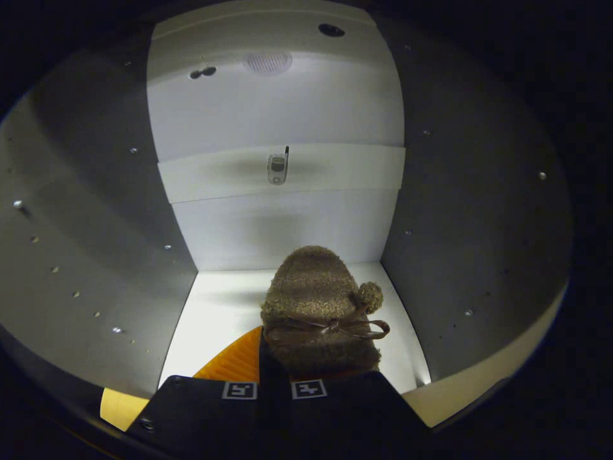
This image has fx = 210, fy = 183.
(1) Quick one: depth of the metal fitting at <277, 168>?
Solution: 255 millimeters
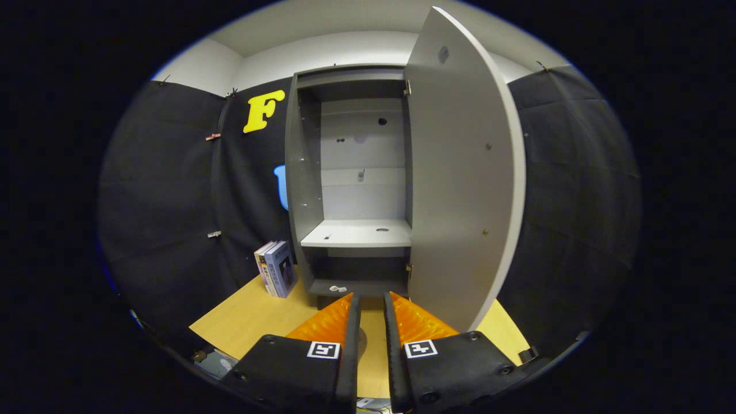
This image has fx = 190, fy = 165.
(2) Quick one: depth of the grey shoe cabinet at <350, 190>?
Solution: 769 millimeters
